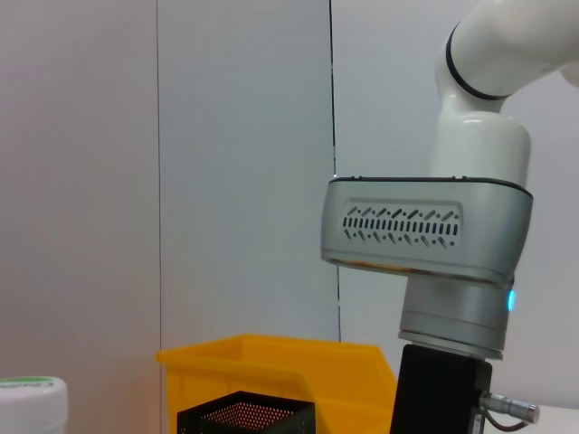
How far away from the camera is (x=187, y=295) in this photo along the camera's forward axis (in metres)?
0.691

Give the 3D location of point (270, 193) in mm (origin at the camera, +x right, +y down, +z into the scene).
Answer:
(-19, -40, 844)

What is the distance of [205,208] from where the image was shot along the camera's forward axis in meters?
0.728

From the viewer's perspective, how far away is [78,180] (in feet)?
1.892

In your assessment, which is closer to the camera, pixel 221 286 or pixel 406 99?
pixel 221 286

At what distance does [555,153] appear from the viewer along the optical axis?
802 mm

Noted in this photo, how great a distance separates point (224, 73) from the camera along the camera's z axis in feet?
2.554

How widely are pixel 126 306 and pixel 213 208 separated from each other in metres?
0.186

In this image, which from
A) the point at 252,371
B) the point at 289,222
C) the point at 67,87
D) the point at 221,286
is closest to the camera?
the point at 252,371

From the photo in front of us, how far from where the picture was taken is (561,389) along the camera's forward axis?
2.572 feet

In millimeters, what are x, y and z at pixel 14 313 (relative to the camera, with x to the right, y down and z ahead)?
(-248, 87, 512)

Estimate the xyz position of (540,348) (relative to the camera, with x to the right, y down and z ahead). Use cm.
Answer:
(37.0, 18.7, 80.1)

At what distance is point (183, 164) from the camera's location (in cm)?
70.0

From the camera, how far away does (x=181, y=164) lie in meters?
0.699

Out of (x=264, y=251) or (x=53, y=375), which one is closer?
(x=53, y=375)

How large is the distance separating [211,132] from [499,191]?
1.649 ft

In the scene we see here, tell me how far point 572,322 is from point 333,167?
449 millimetres

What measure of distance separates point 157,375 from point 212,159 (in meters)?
0.286

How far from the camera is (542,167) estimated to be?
2.660ft

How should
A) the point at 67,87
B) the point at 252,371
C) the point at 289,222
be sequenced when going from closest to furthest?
1. the point at 252,371
2. the point at 67,87
3. the point at 289,222

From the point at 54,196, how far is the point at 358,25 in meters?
0.645
